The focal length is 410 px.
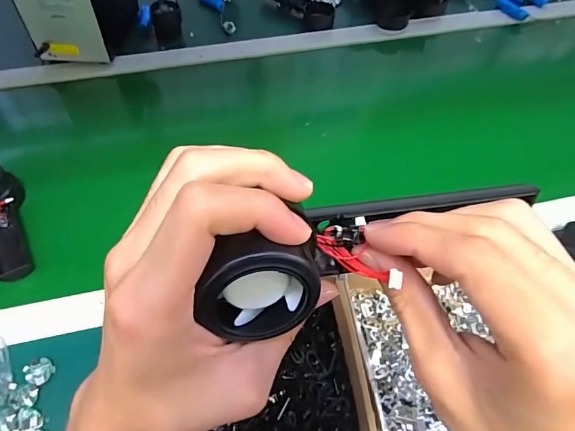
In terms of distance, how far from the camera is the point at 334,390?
0.374 meters

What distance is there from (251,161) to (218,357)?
0.251 feet

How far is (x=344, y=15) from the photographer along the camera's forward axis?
88.1 centimetres

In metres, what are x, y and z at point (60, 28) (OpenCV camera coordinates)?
(-0.372, -0.307, 0.637)

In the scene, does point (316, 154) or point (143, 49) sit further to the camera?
point (316, 154)

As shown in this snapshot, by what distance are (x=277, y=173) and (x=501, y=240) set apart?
83 mm

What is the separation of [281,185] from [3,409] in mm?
388

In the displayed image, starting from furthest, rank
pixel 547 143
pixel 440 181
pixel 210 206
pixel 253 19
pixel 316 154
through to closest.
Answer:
pixel 316 154
pixel 440 181
pixel 547 143
pixel 253 19
pixel 210 206

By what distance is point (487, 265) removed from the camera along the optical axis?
0.136 metres

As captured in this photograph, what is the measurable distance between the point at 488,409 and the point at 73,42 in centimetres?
75.1

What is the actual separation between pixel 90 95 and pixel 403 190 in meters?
2.077

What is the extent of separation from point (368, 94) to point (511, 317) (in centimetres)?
250.9

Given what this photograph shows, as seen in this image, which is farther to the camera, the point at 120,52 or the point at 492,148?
the point at 492,148

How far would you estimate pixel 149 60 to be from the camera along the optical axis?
0.717m

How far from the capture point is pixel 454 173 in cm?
232.1

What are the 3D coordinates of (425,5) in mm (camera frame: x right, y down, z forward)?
(276, -425, 827)

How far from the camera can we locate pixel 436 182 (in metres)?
2.408

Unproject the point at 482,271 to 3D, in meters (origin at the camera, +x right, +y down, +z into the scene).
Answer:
(0.063, 0.018, 0.136)

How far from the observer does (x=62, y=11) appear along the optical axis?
23.97 inches

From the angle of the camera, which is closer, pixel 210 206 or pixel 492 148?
pixel 210 206

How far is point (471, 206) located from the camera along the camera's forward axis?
176 mm

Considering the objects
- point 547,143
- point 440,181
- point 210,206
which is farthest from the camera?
point 440,181

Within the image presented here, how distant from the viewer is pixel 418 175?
2.471 meters
